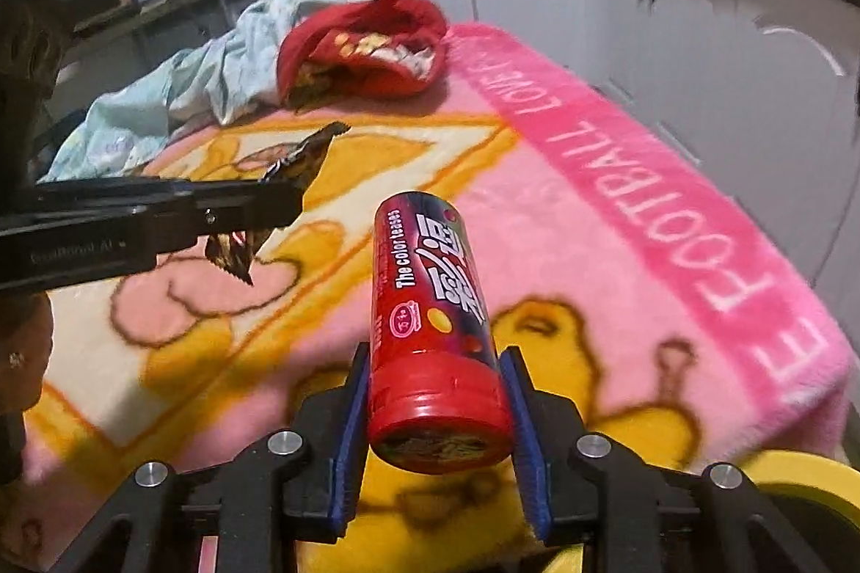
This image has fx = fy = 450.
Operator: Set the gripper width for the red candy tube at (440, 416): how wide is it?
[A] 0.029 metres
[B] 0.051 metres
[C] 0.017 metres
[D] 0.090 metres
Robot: [A]
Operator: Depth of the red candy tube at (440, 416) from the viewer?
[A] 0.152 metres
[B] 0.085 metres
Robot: [B]
